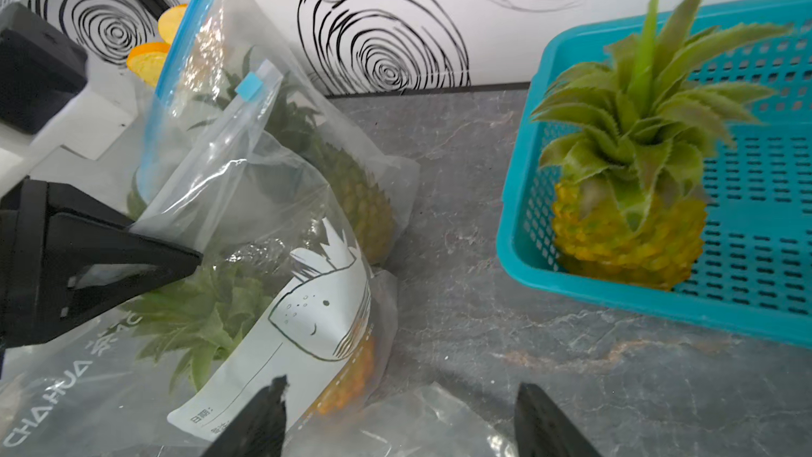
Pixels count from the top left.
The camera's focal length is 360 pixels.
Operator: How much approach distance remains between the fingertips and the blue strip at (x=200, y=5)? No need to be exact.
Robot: approx. 21 cm
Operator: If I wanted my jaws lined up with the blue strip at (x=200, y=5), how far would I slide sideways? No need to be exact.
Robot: left: 14 cm
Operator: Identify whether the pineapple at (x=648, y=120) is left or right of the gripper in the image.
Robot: right
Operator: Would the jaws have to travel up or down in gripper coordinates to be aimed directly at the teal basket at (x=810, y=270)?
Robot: down
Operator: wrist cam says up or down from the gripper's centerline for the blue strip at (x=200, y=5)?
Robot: up
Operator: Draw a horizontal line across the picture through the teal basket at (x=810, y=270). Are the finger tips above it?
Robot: no
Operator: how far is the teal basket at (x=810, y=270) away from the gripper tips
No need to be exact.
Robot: approx. 35 cm
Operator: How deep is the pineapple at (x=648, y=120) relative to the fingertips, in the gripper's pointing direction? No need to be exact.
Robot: approx. 12 cm
